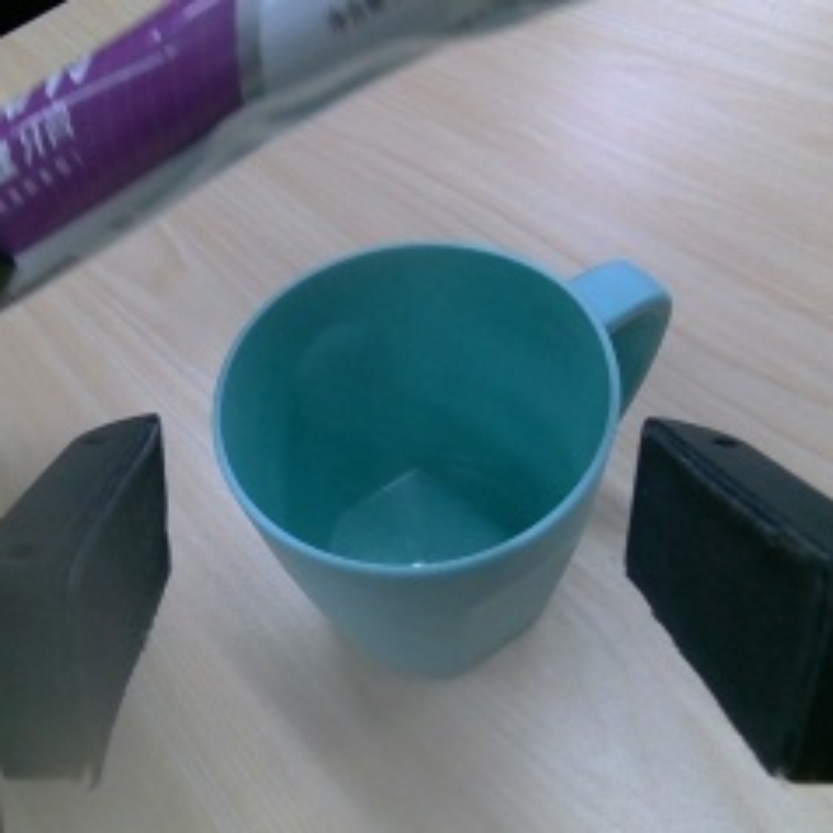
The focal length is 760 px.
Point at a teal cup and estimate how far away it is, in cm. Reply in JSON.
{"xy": [432, 376], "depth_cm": 21.9}
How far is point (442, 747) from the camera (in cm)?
21.5
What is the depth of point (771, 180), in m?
0.313
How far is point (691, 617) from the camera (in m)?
0.088
